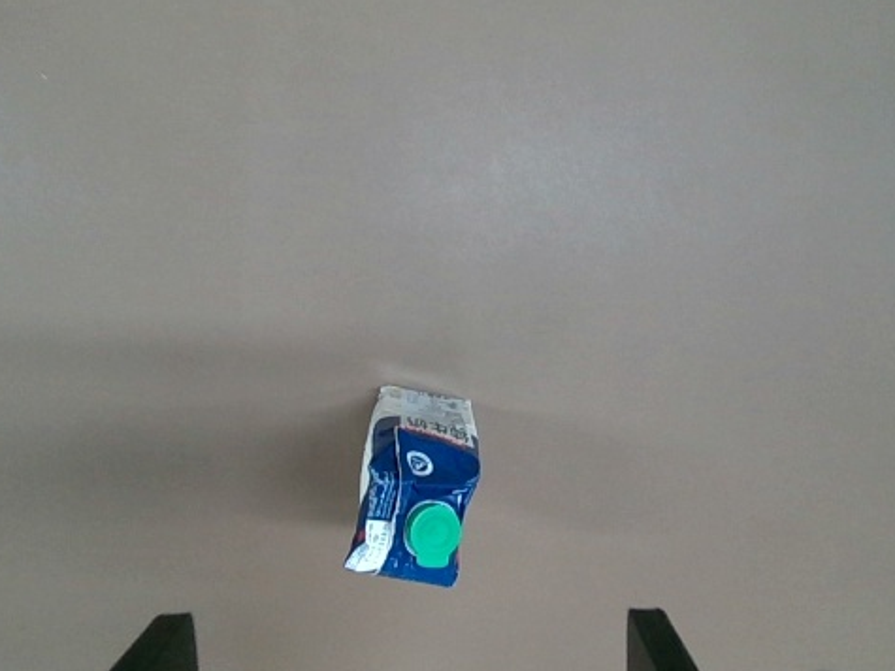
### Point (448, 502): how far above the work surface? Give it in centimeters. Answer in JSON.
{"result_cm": 19.1}

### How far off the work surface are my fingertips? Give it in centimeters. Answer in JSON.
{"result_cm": 44.1}

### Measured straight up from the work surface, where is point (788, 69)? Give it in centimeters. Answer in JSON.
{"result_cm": 0.0}

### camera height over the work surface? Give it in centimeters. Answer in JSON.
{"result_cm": 59.5}

